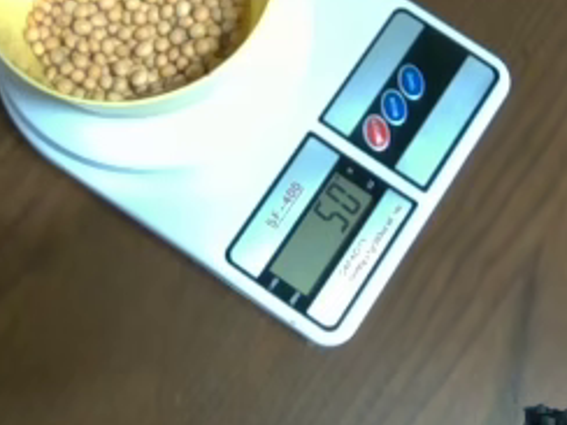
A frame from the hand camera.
**Question:** What is the distance between the camera and the spot at pixel x=268, y=114?
**Answer:** The depth is 33 cm.

**Question:** Estimate the true distance between the spot at pixel x=49, y=75 and the spot at pixel x=377, y=412.
**Answer:** About 19 cm.

**Question:** Tell me the distance from the camera to the spot at pixel x=119, y=166.
**Answer:** Depth: 31 cm.

**Question:** If you measured straight from the spot at pixel x=268, y=114 to the spot at pixel x=119, y=166 with a ruler, what would you get?
**Answer:** It comes to 7 cm.

**Question:** Find the real distance, not the image one, between the spot at pixel x=291, y=182 and the spot at pixel x=138, y=296.
**Answer:** It's about 8 cm.

**Question:** In this picture, how far from the camera is the spot at pixel x=377, y=412?
**Answer:** About 32 cm.

